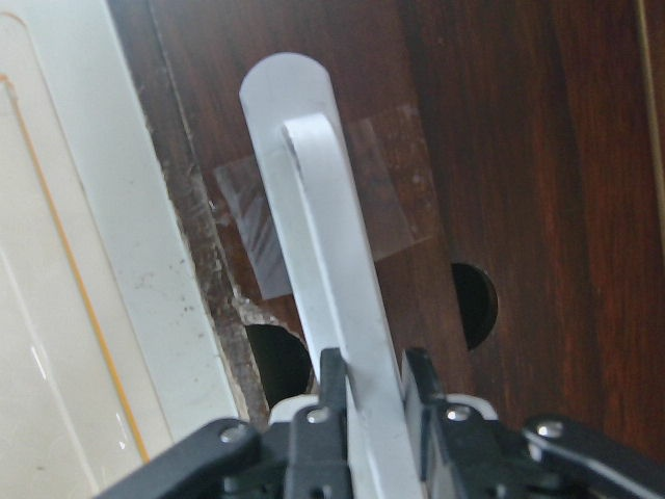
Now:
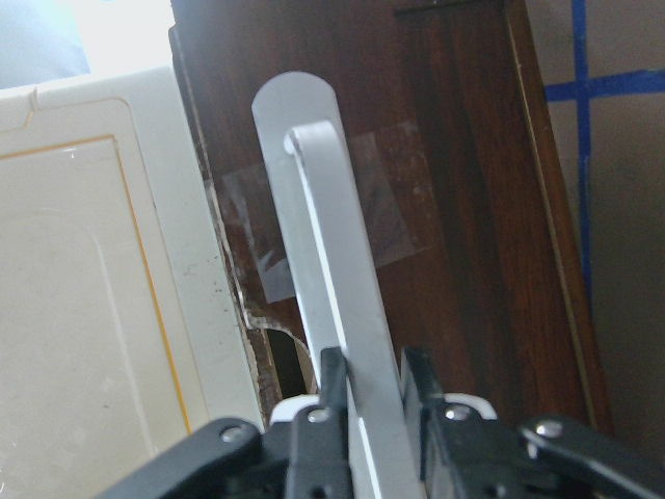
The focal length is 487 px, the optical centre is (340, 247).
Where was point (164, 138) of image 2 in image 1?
[88, 80]
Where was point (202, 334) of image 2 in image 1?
[168, 369]
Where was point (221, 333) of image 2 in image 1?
[196, 366]
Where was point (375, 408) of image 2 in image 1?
moved
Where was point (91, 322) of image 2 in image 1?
[6, 360]
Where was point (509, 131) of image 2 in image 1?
[613, 62]
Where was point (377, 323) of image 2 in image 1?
moved
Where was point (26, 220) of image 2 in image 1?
out of view
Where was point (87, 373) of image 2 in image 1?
[8, 428]
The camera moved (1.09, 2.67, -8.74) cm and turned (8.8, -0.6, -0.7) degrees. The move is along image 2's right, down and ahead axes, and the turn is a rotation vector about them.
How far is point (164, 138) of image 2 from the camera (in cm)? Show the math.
Match in image 1: (88, 80)
Lens distortion: small
Without the rotation = (88, 80) rotated by (-8.8, 0.6, 0.7) degrees = (106, 158)
Disparity in x = 106 - 164 = -58 px
Pixels from centre = 106 - 340 = -234 px
Depth = (focal length * move right - pixels from centre * move ahead) / disparity = (487 * 1.09 - (-234) * (-8.74)) / (-58) = (530.83 - 2045.16) / (-58) = -1514.33 / (-58) = 26.1 cm
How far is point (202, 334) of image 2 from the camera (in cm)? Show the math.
Match in image 1: (168, 369)
Lens distortion: small
Without the rotation = (168, 369) rotated by (-8.8, 0.6, 0.7) degrees = (163, 449)
Disparity in y = 449 - 334 = 115 px
Pixels from centre = 449 - 247 = 202 px
Depth = (focal length * move down - pixels from centre * move ahead) / disparity = (487 * 2.67 - 202 * (-8.74)) / 115 = (1300.29 - (-1765.48)) / 115 = 3065.77 / 115 = 26.7 cm
